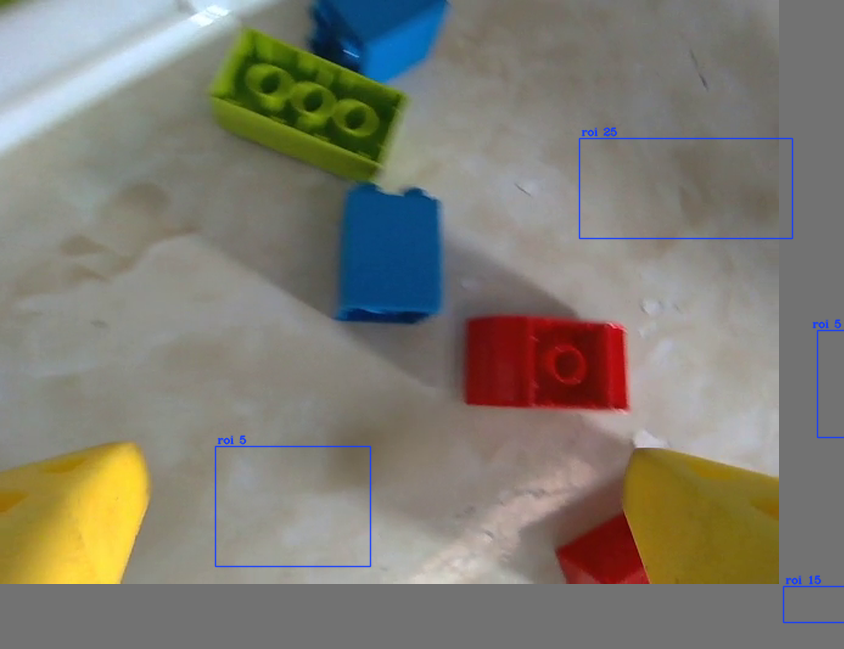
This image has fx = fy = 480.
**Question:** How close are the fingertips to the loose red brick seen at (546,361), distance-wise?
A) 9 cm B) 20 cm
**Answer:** A)

